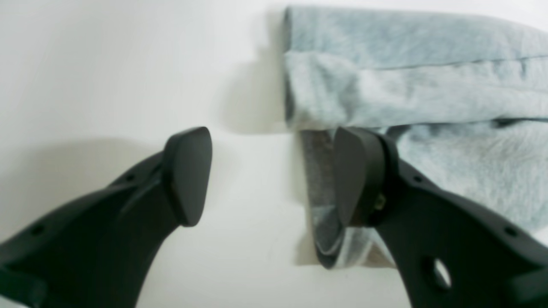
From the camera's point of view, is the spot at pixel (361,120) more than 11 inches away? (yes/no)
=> no
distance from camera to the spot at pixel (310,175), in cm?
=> Somewhere near 16.2 centimeters.
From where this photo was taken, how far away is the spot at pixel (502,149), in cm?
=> Depth: 18.0 centimeters.
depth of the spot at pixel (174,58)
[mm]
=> Roughly 140 millimeters.
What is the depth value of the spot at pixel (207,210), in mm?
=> Roughly 154 millimeters from the viewpoint.
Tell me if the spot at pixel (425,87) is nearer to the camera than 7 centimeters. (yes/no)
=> no
